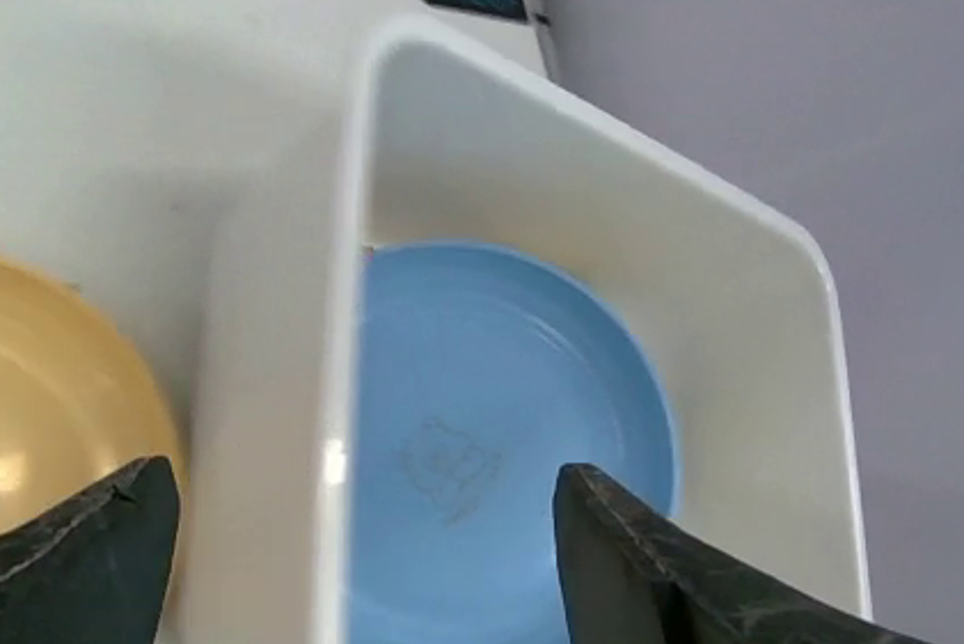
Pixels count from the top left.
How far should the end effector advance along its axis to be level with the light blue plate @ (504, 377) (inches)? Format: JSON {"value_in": 7.2}
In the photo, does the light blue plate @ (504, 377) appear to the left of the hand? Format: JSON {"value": false}
